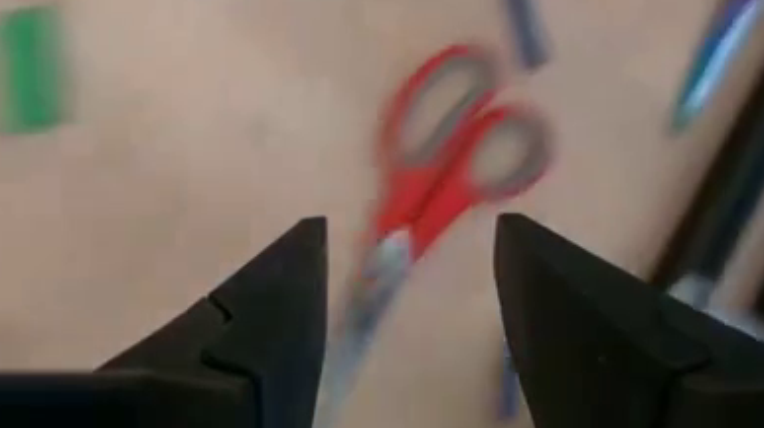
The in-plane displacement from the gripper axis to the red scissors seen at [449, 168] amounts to 3 cm right and 6 cm down.
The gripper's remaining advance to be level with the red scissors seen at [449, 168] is 17 cm.
